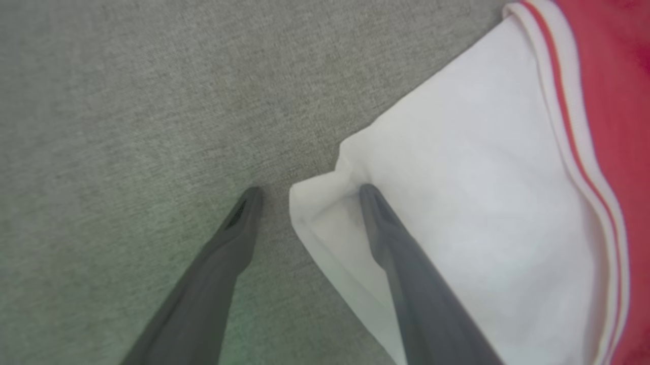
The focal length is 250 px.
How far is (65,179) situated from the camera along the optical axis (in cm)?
9.4

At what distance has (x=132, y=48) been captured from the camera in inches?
3.84

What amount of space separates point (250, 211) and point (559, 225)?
134 mm

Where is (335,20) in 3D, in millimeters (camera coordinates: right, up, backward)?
(5, 64, -103)

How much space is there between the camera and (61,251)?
0.092 m

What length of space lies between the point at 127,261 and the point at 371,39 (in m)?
0.133

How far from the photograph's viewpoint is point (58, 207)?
0.093 m

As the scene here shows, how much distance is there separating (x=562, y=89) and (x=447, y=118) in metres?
0.055

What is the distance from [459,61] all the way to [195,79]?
4.36 inches

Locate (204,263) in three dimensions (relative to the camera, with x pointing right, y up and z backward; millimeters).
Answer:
(-31, -24, -65)

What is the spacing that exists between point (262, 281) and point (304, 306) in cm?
2.0

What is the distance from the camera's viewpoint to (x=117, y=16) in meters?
0.098

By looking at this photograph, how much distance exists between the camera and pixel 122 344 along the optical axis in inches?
3.65

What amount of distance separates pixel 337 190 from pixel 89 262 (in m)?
0.101

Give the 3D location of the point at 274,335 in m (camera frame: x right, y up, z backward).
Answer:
(-0.019, -0.065, -0.097)

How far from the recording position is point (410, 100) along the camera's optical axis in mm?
104

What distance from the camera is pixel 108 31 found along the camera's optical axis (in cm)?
9.7

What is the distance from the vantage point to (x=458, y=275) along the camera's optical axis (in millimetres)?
106
